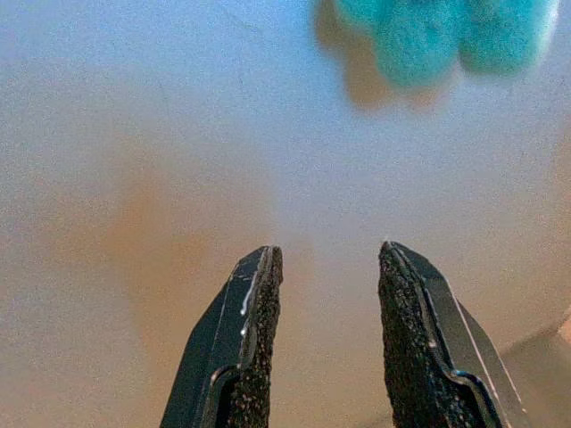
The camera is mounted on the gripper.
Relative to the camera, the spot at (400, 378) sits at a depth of 0.08 m.
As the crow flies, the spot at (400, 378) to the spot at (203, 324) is 0.05 m.
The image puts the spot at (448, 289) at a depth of 0.08 m.
